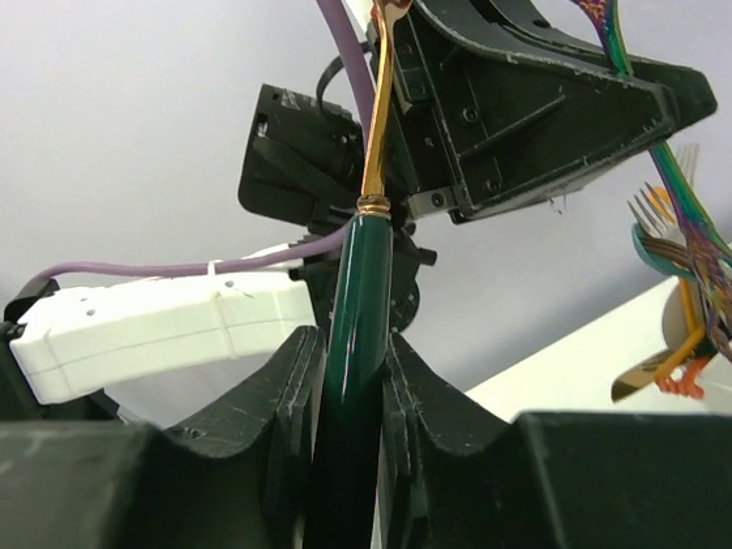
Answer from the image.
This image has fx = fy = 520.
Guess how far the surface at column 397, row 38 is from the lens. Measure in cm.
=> 20.4 cm
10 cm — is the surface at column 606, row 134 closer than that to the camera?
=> no
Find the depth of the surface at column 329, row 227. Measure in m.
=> 0.301 m
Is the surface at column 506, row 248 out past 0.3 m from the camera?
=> yes
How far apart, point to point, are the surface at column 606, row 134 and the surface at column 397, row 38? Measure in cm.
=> 9.4 cm
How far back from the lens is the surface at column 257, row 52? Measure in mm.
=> 485 mm
